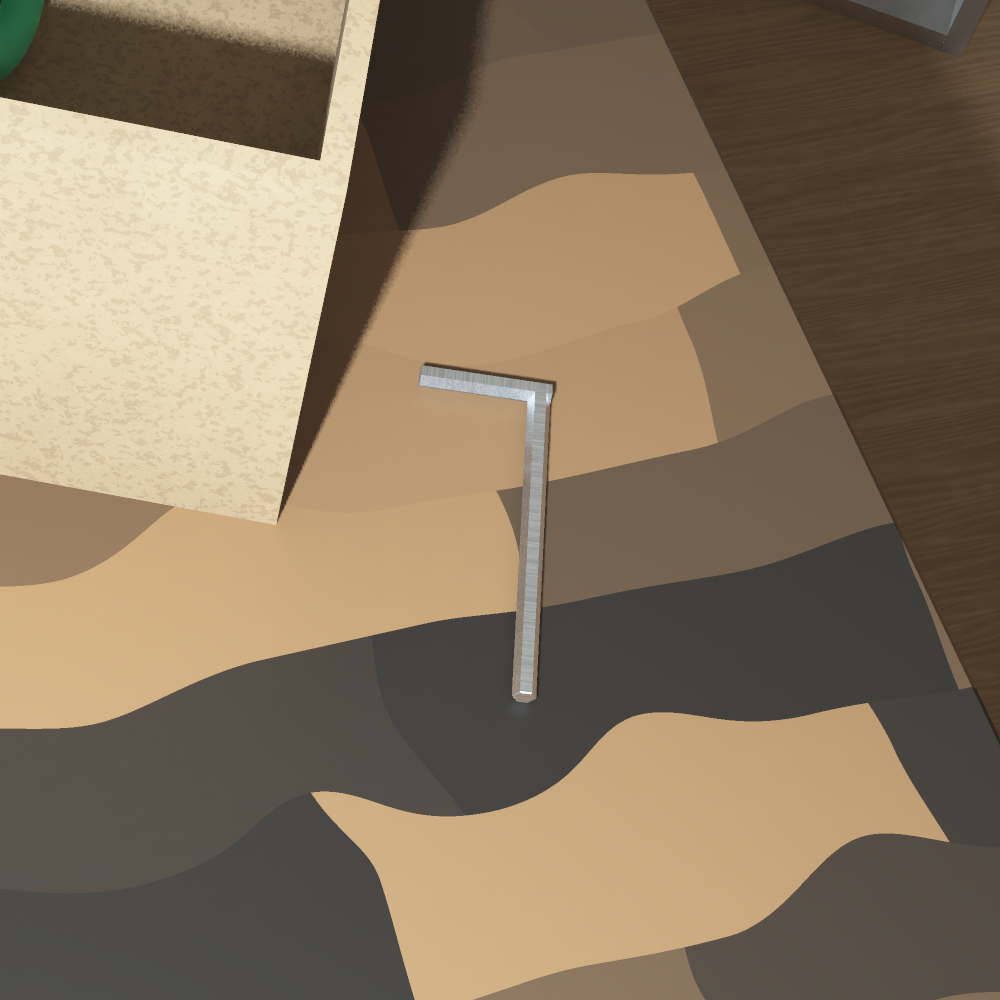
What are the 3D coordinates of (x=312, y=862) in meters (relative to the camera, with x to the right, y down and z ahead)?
(-0.039, 0.075, 0.532)

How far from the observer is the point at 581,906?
1.764 feet

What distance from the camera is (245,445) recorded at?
0.547 m

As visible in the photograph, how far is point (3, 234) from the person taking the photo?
494mm

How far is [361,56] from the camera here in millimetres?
491

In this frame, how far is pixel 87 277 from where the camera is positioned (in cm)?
50.3

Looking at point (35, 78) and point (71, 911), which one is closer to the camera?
point (71, 911)

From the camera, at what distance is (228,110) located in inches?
24.77

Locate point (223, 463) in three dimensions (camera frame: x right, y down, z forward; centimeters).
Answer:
(-6.0, -0.8, 55.4)

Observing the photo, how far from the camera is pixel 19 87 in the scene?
2.038ft

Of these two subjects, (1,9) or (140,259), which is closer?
(140,259)

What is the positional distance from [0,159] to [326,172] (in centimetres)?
6.1

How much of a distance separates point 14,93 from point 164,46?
4.1 cm

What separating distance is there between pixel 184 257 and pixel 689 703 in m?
0.156

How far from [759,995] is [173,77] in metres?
0.266

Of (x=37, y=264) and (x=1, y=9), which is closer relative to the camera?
(x=37, y=264)

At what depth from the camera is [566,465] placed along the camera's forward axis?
0.596 m

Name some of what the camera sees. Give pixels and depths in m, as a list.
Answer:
- hex key (530, 505): 0.582 m
